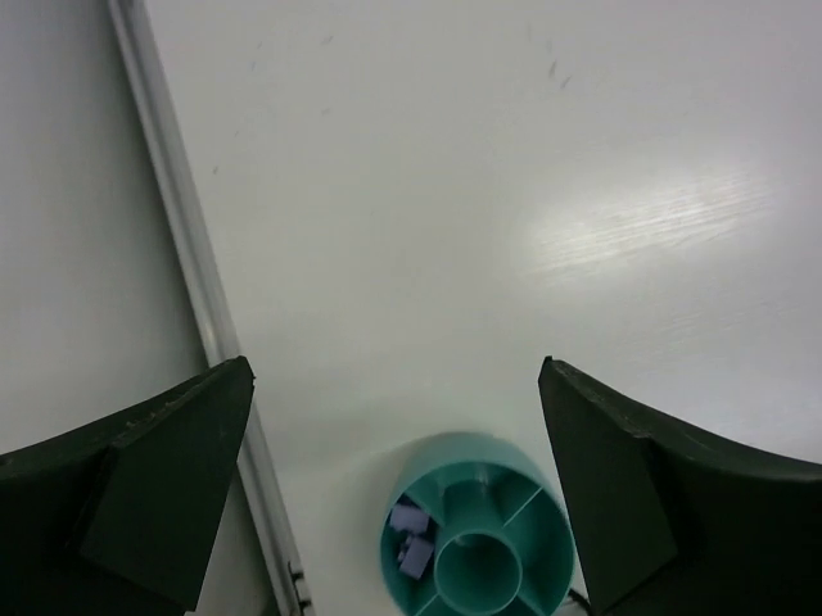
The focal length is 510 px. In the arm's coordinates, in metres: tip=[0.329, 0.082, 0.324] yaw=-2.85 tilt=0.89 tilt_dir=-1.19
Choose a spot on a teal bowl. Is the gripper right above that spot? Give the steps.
Teal bowl: pixel (495, 443)
Going straight down, the gripper lands at: (441, 333)
Offset right in the picture ≈ 0.045 m
Offset up in the picture ≈ -0.092 m
Picture right, in the arm's axes = (cos(yaw), sin(yaw)) = (cos(-2.85), sin(-2.85)) = (-0.958, -0.287)
Picture up, in the arm's axes = (-sin(yaw), cos(yaw)) = (0.287, -0.958)
Move = offset right * picture right + offset up * picture up = 0.045 * (-0.958, -0.287) + (-0.092) * (0.287, -0.958) = (-0.070, 0.075) m
New position = tip + move = (0.329, 0.082) + (-0.070, 0.075) = (0.259, 0.157) m
Length of the move = sqrt((-0.070)^2 + 0.075^2) = 0.103 m
Lined up (within 0.02 m)? 0.103 >= 0.02, so no
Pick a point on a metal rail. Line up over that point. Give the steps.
Metal rail: pixel (193, 256)
Going straight down, the gripper lands at: (441, 333)
Offset right in the picture ≈ -0.249 m
Offset up in the picture ≈ 0.077 m
Picture right, in the arm's axes = (cos(yaw), sin(yaw)) = (cos(-2.85), sin(-2.85)) = (-0.958, -0.287)
Picture up, in the arm's axes = (-sin(yaw), cos(yaw)) = (0.287, -0.958)
Move = offset right * picture right + offset up * picture up = -0.249 * (-0.958, -0.287) + 0.077 * (0.287, -0.958) = (0.261, -0.002) m
New position = tip + move = (0.329, 0.082) + (0.261, -0.002) = (0.590, 0.080) m
Length of the move = sqrt(0.261^2 + (-0.002)^2) = 0.261 m
Lined up before moving (within 0.02 m)? 0.261 >= 0.02, so no
